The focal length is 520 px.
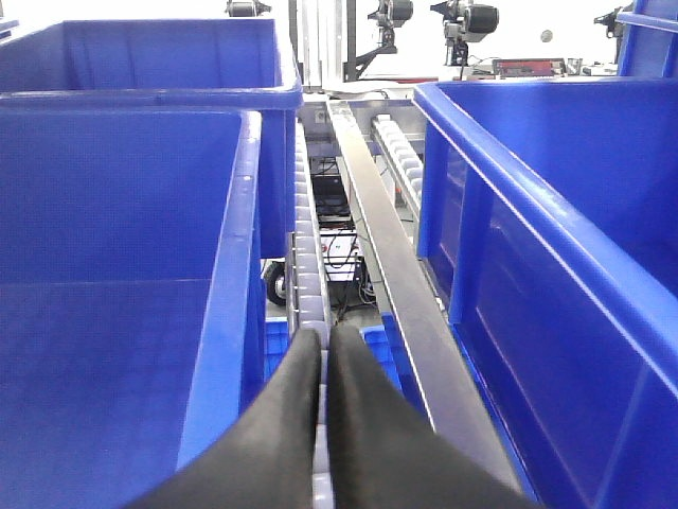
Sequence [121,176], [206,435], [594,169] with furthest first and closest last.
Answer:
[594,169], [121,176], [206,435]

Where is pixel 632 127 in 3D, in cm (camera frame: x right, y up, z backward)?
(28.0, 9.4, -48.1)

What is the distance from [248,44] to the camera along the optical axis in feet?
2.71

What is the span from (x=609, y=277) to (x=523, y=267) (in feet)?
0.36

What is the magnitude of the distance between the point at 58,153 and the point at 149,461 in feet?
0.79

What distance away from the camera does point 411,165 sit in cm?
79.0

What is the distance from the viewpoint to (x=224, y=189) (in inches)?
17.06

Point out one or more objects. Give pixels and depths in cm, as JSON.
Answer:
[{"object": "steel rail", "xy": [396, 287], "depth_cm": 39.0}, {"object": "roller track", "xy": [308, 256], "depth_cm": 55.5}, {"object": "blue crate", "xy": [228, 309], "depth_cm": 19.6}]

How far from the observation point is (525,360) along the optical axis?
313 mm

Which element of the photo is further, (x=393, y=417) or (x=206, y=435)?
(x=206, y=435)

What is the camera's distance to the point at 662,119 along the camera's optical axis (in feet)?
1.57

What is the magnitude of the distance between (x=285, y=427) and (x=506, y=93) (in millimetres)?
434

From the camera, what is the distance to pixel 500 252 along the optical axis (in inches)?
13.43

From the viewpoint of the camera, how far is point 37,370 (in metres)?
0.38

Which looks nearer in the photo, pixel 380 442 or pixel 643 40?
pixel 380 442

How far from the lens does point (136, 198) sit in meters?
0.43

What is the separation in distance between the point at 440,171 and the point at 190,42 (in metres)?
0.55

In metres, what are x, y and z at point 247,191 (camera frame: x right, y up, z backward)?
(-0.044, 0.022, -0.289)
